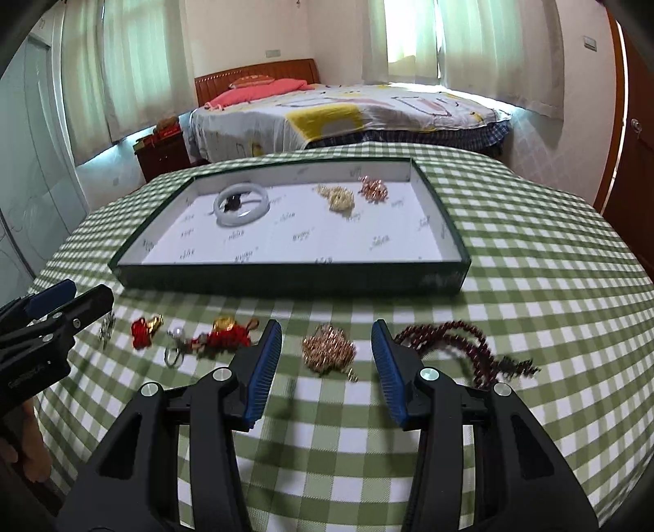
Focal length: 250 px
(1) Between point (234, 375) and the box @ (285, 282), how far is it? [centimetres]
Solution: 10.4 centimetres
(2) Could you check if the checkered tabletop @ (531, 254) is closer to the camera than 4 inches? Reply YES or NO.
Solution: NO
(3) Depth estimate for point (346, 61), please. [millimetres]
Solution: 1907 millimetres
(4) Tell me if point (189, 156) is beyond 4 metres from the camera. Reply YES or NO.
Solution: NO
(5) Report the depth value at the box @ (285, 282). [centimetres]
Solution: 17.5 centimetres
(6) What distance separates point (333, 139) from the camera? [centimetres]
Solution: 61.2 centimetres
